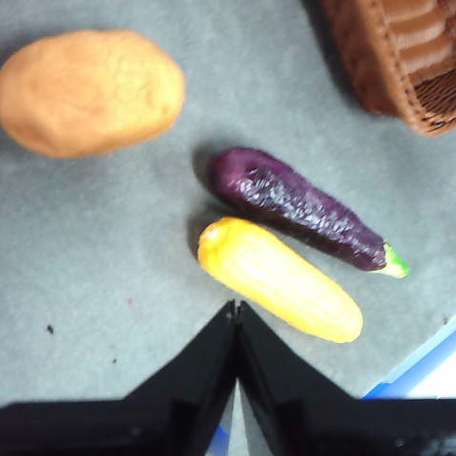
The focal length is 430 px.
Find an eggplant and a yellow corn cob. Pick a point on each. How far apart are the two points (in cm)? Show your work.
Eggplant: pixel (246, 178), depth ≈ 24.8 cm
Yellow corn cob: pixel (240, 254), depth ≈ 23.8 cm
Gap across the image ≈ 4.3 cm
Depth gap = 24.8 - 23.8 = 1.0 cm
Total distance = sqrt(gap across the image^2 + depth gap^2) = sqrt(4.3^2 + 1.0^2) = 4.4 cm
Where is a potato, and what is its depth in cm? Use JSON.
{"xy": [82, 92], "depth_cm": 18.8}
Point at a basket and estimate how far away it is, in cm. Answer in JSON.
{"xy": [428, 62], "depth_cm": 37.4}
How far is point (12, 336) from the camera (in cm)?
21.6
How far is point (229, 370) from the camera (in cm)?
10.7
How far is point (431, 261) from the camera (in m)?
0.37
